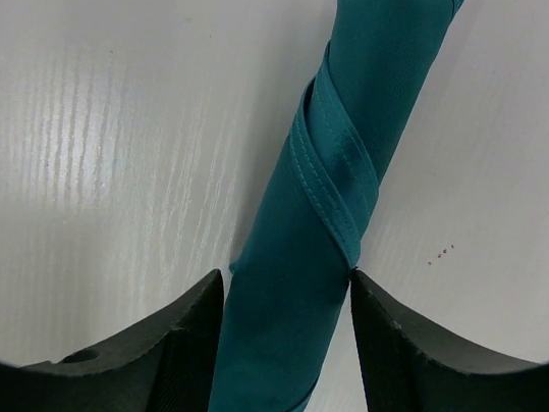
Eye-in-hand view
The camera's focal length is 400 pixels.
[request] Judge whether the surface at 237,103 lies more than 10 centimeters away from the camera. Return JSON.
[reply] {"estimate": true}
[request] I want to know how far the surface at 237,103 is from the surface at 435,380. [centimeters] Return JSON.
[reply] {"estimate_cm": 11.2}
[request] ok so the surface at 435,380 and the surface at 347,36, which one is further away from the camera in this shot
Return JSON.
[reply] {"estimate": "surface at 347,36"}
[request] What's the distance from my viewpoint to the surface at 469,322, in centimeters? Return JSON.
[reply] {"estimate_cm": 18.6}
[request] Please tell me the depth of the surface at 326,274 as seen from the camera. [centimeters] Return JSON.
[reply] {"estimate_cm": 13.8}
